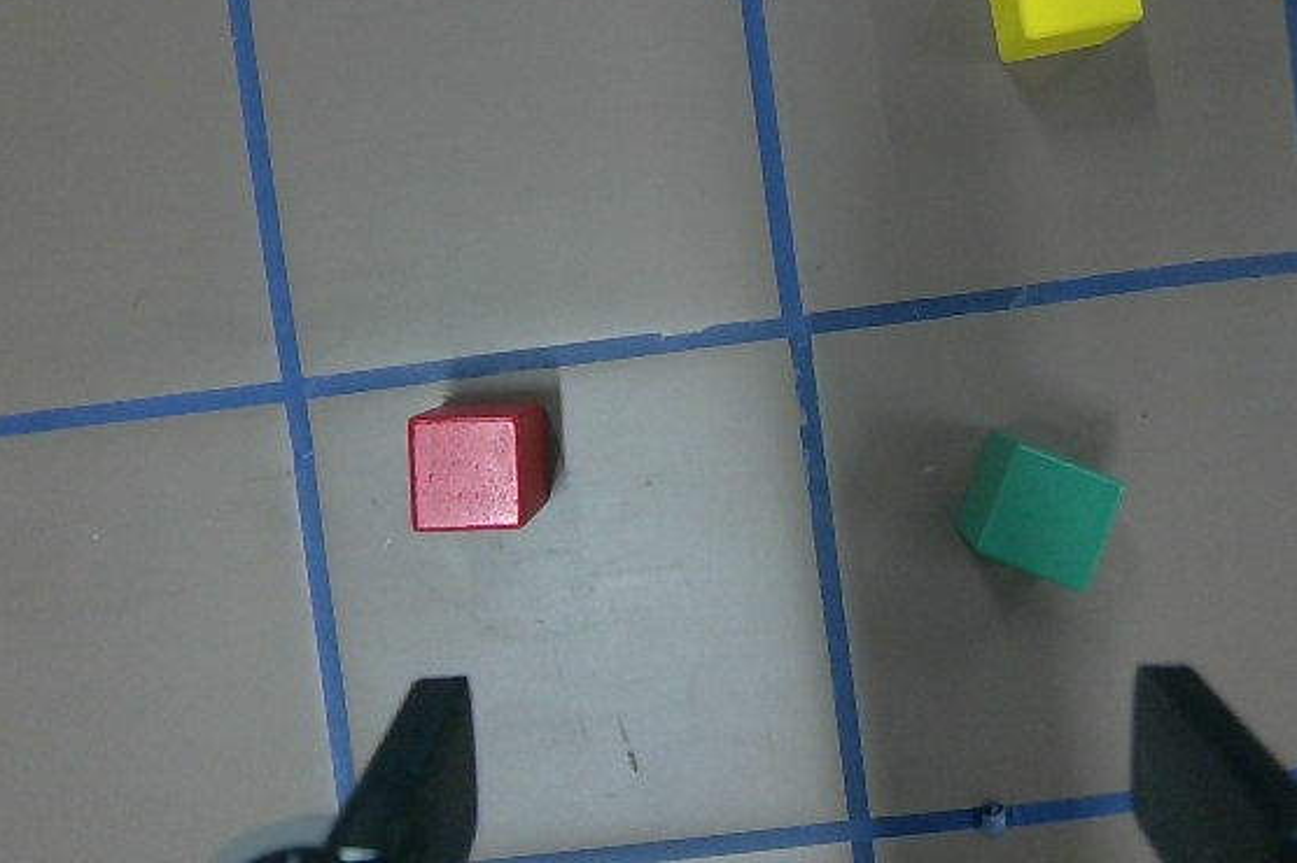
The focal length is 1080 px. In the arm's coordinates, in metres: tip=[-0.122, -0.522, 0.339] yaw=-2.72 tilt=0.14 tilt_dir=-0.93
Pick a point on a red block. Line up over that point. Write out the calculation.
Red block: pixel (479, 455)
Spot straight below the gripper: (768, 449)
Gap right in the image ≈ -0.122 m
Gap up in the image ≈ 0.004 m
Image right, in the arm's axes = (cos(yaw), sin(yaw)) = (cos(-2.72), sin(-2.72)) = (-0.912, -0.409)
Image up, in the arm's axes = (-sin(yaw), cos(yaw)) = (0.409, -0.912)
Move = gap right × image right + gap up × image up = -0.122 × (-0.912, -0.409) + 0.004 × (0.409, -0.912) = (0.113, 0.046) m
Target = tip + move = (-0.122, -0.522) + (0.113, 0.046) = (-0.009, -0.476) m
Length of the move = √(0.113² + 0.046²) = 0.122 m
Lined up already (within 0.02 m)? 0.122 ≥ 0.02, so no
